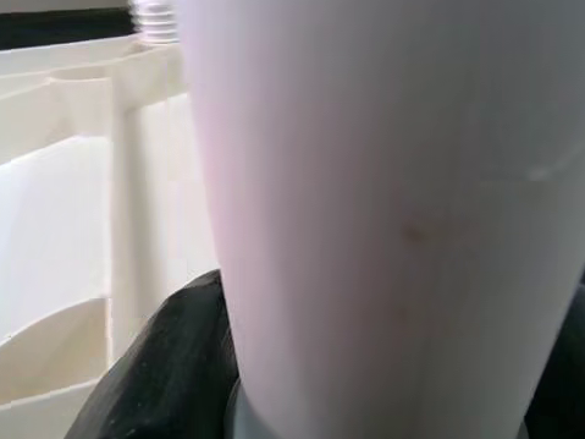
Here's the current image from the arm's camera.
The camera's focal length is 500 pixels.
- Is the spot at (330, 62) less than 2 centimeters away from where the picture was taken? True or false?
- False
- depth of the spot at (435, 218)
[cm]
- 5.0 centimeters
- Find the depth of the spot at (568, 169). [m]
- 0.048 meters
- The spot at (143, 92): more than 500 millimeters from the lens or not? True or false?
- False
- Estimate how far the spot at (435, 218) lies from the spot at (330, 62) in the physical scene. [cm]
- 1.9 centimeters
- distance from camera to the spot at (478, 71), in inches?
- 1.7 inches
